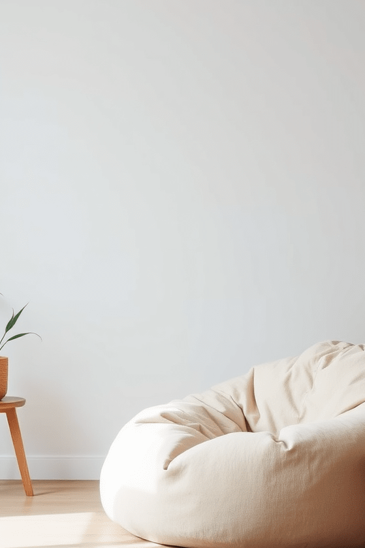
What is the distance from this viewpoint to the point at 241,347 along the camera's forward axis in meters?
3.79

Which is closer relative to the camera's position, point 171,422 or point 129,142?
point 171,422

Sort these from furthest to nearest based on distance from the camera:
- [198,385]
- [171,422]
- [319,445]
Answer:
[198,385]
[171,422]
[319,445]

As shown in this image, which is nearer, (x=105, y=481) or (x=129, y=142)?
(x=105, y=481)

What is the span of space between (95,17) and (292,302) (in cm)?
163

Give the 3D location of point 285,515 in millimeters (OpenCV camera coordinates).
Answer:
(306, 717, 2320)

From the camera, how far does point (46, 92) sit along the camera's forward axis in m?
3.91

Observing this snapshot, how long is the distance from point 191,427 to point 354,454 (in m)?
0.69

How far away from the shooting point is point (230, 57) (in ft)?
12.8

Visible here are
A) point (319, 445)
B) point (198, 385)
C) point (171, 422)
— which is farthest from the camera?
point (198, 385)

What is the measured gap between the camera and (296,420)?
10.4 ft

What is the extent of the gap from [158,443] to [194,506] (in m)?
0.28

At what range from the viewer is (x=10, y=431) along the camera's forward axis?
3683 millimetres

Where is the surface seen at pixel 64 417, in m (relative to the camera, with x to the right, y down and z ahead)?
(-0.56, 0.68, 3.80)

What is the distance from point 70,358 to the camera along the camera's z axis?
382cm

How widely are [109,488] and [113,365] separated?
1126mm

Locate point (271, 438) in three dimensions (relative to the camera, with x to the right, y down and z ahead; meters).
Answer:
(0.27, 0.50, 2.42)

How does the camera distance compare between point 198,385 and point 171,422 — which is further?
point 198,385

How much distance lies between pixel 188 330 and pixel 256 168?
32.6 inches

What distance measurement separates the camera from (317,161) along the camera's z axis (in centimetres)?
385

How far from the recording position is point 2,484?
3.63 metres

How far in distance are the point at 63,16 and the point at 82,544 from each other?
8.25 feet

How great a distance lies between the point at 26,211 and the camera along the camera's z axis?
3.88 m
